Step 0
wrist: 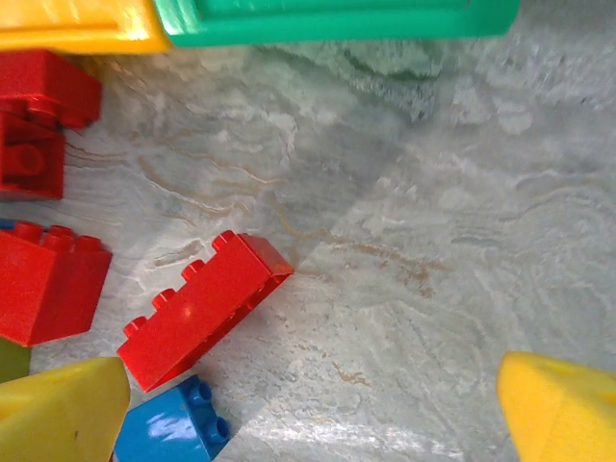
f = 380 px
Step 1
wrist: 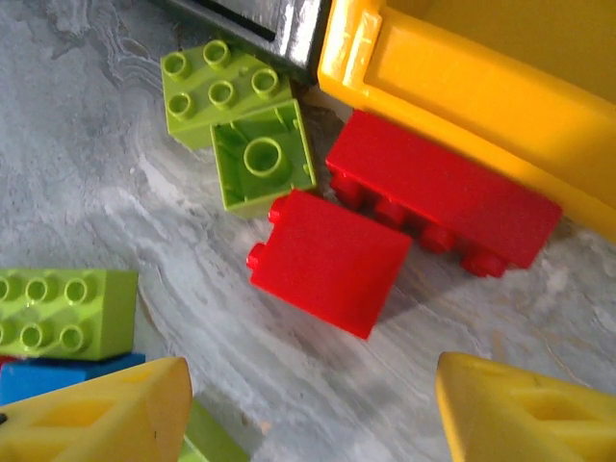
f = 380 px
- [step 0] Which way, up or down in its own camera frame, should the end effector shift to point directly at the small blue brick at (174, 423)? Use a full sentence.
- Judging by the wrist camera, the tool tip reaches alignment with the small blue brick at (174, 423) by moving down.
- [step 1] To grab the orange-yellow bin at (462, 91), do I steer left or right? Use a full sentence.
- The orange-yellow bin at (462, 91) lies to the gripper's right.
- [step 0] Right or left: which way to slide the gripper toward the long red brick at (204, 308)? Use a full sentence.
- To center on the long red brick at (204, 308), the arm must translate left.
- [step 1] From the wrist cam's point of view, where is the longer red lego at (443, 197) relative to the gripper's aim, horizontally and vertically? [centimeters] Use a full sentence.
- Lining the jaws up with the longer red lego at (443, 197) requires a translation of 3.7cm to the right and 3.6cm up.
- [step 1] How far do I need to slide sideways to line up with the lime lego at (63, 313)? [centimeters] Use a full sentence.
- Taken left-right from the claw, the lime lego at (63, 313) is located 8.9cm to the left.
